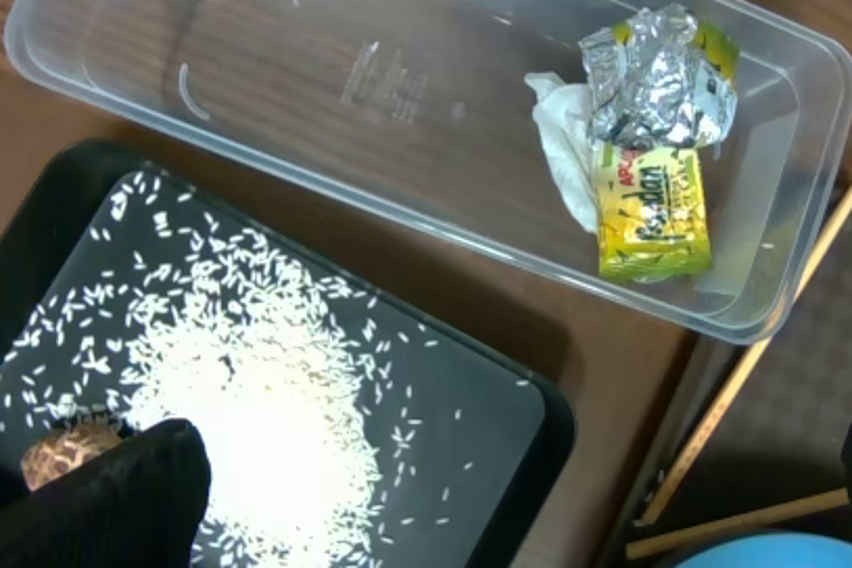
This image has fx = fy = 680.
To give the rice more sideways clearance from the wrapper, which way should the rice be slid in the image, left or right?

Left.

Sorting the rice and the wrapper by pixel x in ascending order, which comes first, the rice or the wrapper?

The rice.

